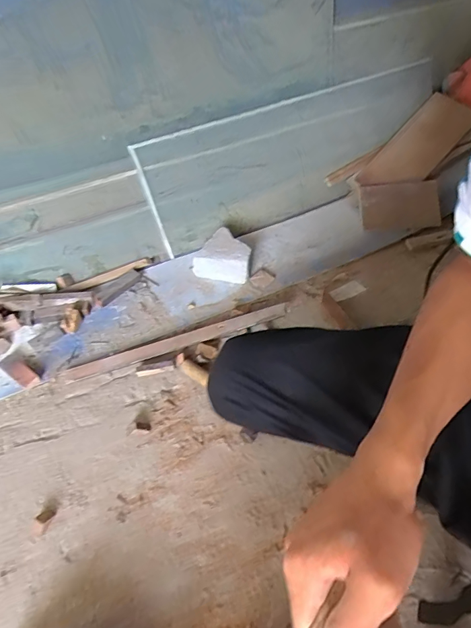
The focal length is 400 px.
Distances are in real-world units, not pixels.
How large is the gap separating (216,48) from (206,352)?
710mm

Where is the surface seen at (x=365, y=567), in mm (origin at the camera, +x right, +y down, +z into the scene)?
(70, 137, 218)

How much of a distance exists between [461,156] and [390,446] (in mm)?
1131

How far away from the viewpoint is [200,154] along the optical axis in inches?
41.69

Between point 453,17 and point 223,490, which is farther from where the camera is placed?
point 453,17

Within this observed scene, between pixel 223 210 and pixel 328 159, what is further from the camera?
pixel 328 159

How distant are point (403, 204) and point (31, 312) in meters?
0.989

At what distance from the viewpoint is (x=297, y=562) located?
24.3 centimetres

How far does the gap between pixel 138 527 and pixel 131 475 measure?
0.086 meters

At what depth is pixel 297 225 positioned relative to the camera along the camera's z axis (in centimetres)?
115.0

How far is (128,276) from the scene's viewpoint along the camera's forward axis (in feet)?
3.309

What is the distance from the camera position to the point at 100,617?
58.0 cm

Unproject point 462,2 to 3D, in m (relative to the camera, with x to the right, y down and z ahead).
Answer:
(0.702, -0.964, 1.247)

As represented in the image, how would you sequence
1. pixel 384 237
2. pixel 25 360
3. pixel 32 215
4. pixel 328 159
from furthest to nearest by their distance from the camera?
pixel 328 159, pixel 384 237, pixel 32 215, pixel 25 360

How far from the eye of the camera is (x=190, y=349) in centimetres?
88.1

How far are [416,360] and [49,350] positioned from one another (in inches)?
31.42

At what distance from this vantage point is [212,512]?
670mm

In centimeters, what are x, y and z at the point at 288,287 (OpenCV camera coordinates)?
(13.0, -6.6, 99.4)

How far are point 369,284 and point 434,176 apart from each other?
406mm

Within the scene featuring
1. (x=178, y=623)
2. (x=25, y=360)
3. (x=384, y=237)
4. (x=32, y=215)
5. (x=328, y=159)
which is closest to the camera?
(x=178, y=623)

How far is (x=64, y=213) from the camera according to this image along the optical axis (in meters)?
0.990

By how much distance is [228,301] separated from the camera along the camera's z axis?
3.174ft

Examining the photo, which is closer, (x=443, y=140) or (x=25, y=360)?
(x=25, y=360)
